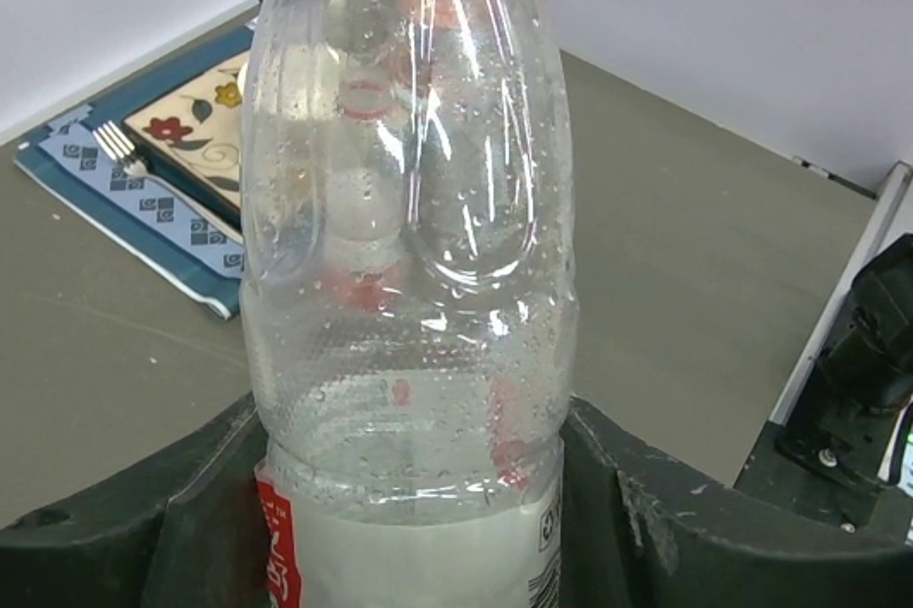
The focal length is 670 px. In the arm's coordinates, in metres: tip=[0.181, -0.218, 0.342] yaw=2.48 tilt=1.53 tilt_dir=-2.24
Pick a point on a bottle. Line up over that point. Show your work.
Bottle: pixel (410, 304)
Where the gripper would land: (413, 393)
Gap right in the picture ~ -0.003 m
Gap up in the picture ~ -0.019 m (measured parallel to the ground, though from here the point appears above the landing spot)
Picture right, in the arm's axes = (cos(yaw), sin(yaw)) = (cos(2.48), sin(2.48)) = (-0.789, 0.614)
Picture up, in the arm's axes = (-sin(yaw), cos(yaw)) = (-0.614, -0.789)
Move = gap right * picture right + gap up * picture up = -0.003 * (-0.789, 0.614) + (-0.019) * (-0.614, -0.789) = (0.014, 0.013) m
New position = tip + move = (0.181, -0.218) + (0.014, 0.013) = (0.195, -0.205) m
Distance to move = sqrt(0.014**2 + 0.013**2) = 0.019 m
Already lined up (within 0.02 m)? 0.019 < 0.02, so yes
